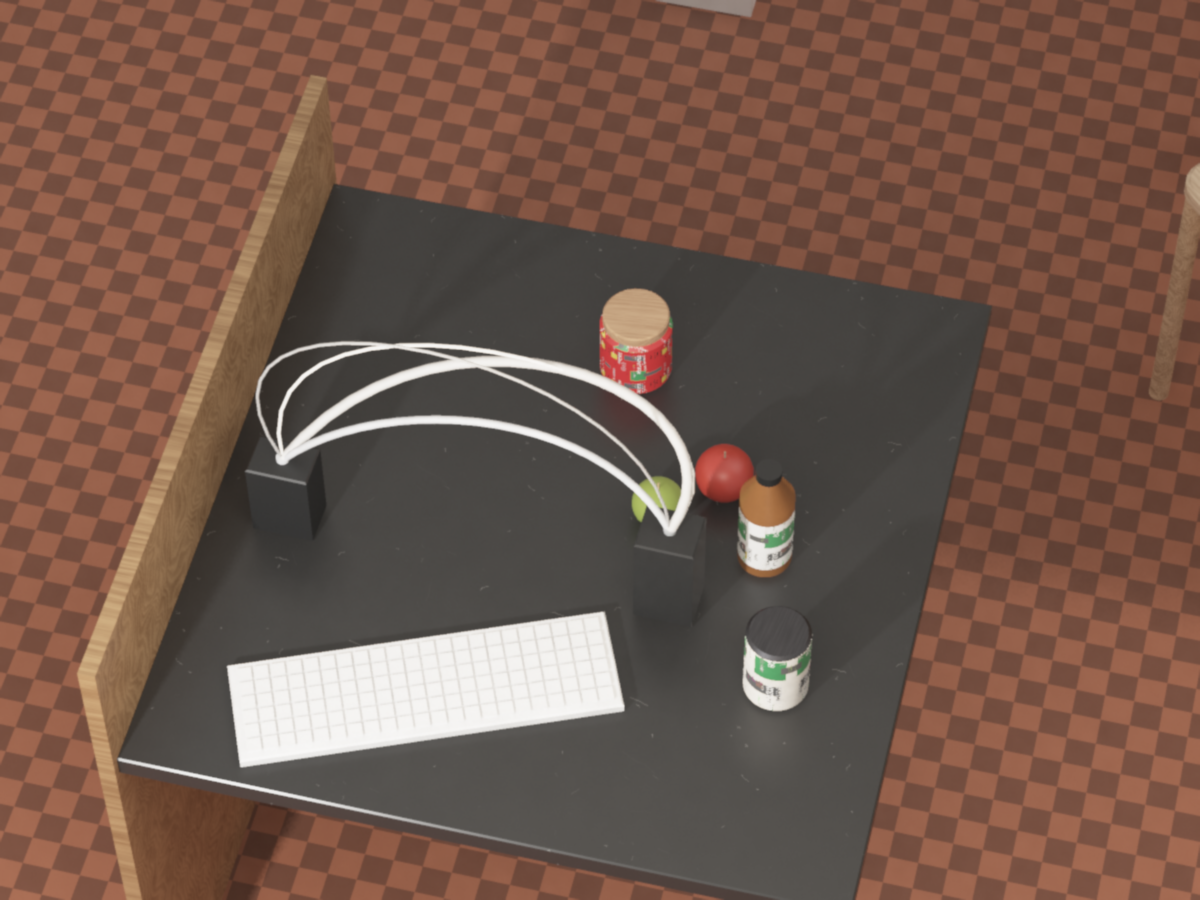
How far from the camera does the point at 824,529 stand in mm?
4311

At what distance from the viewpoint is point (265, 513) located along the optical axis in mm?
4283

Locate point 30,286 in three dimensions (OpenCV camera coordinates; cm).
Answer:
(-83.1, -23.9, 538.7)

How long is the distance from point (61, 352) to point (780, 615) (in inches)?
62.40

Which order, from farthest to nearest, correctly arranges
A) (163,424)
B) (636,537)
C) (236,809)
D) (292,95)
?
(292,95), (163,424), (236,809), (636,537)

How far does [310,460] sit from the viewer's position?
423.1 cm

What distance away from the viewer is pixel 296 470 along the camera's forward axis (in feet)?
13.85

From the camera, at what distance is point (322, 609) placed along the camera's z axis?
4248mm

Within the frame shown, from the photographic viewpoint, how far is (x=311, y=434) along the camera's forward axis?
4.21m

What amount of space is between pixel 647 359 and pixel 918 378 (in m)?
0.34

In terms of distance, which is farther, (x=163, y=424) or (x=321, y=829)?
(x=163, y=424)

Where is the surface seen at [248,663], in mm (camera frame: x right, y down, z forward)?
(-399, 242, 4188)

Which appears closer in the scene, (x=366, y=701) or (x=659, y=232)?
(x=366, y=701)

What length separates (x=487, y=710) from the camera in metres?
4.14

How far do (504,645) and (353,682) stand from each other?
0.18m

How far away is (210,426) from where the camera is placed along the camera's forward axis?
4259 millimetres

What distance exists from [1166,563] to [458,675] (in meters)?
1.31

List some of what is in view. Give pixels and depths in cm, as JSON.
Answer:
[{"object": "keyboard", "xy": [424, 689], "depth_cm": 416.6}, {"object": "jar", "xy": [636, 340], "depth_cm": 434.7}]
